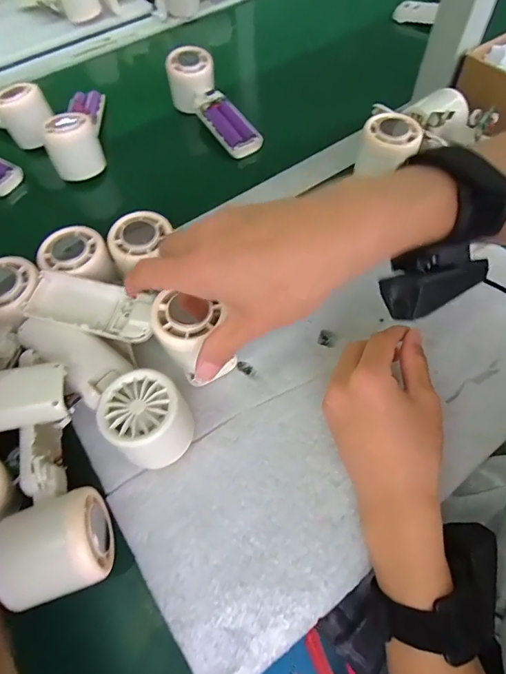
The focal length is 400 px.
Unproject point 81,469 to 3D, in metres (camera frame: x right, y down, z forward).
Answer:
(-0.127, 0.099, 0.298)

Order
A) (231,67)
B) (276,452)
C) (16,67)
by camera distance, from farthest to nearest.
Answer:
(231,67) > (16,67) > (276,452)

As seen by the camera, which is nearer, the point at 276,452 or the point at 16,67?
the point at 276,452

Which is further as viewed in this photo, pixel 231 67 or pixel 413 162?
pixel 231 67

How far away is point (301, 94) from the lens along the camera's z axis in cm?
76.1

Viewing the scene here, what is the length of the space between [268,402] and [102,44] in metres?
0.63

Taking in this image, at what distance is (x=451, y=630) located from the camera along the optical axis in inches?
8.71

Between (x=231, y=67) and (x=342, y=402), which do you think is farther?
(x=231, y=67)

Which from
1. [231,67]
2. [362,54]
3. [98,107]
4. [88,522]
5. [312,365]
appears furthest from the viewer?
[231,67]

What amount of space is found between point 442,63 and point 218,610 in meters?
0.74

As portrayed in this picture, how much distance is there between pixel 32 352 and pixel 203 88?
389 millimetres

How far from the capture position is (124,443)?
0.25 meters

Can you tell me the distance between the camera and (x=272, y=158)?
0.88 m

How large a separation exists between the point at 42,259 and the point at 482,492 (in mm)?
460

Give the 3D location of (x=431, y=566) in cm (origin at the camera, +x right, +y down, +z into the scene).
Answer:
(10.4, 13.3, 23.3)

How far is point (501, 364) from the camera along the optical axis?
1.069 ft

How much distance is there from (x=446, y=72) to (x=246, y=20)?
35.7 centimetres

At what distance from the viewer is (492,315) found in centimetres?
34.9

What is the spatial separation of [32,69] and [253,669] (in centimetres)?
76.2

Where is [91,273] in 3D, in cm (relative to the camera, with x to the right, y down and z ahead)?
(-13.8, -5.5, 34.2)

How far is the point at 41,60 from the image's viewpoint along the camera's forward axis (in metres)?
0.59

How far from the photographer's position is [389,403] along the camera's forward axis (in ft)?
0.81

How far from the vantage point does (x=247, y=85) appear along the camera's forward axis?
0.76m
